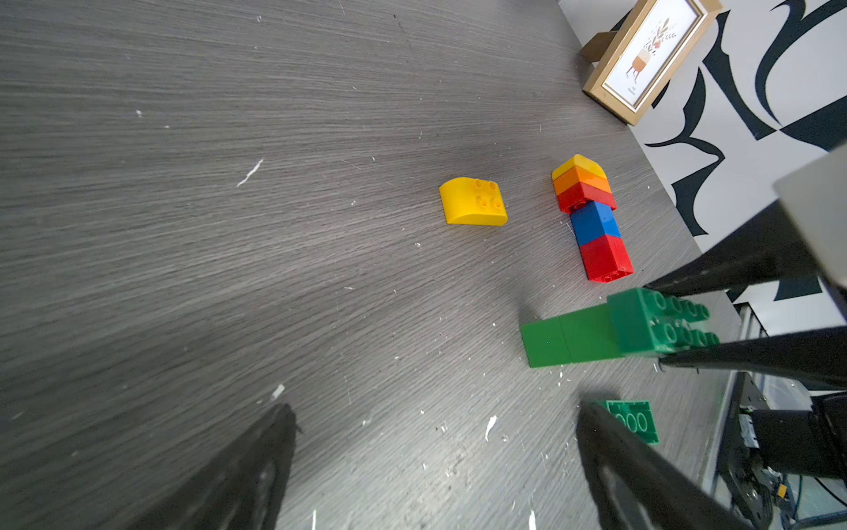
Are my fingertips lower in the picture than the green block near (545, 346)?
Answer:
Yes.
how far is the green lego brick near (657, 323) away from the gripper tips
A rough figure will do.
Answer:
Around 0.13 m to the green lego brick near (657, 323).
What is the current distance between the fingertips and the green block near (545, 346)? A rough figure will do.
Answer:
Approximately 0.15 m.
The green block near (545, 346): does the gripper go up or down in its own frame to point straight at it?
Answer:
To aim directly at the green block near (545, 346), the end effector must shift, in its own frame, down.
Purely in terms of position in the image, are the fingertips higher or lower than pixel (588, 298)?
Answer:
In the image, the fingertips appear lower than pixel (588, 298).
